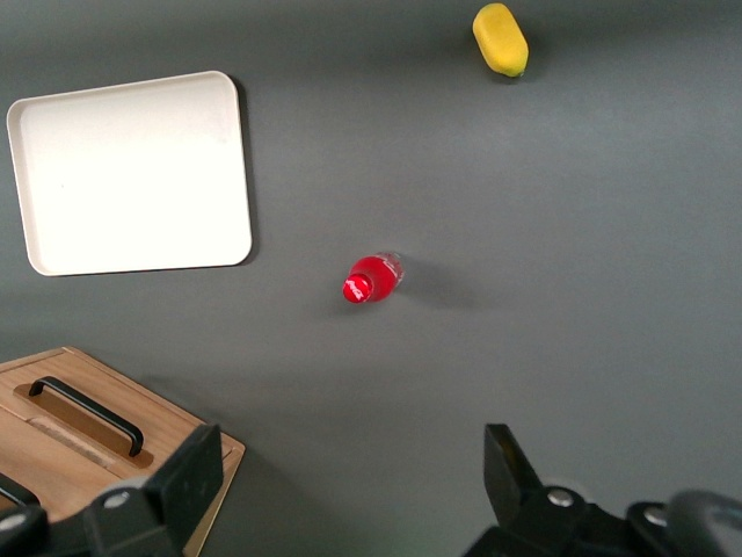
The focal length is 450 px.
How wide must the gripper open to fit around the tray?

The width across the tray works out to 27.1cm.

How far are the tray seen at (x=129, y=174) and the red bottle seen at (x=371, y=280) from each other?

The estimated distance from the red bottle to the tray is 44.6cm.

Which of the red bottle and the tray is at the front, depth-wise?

Looking at the red bottle and the tray, the camera sits closer to the red bottle.

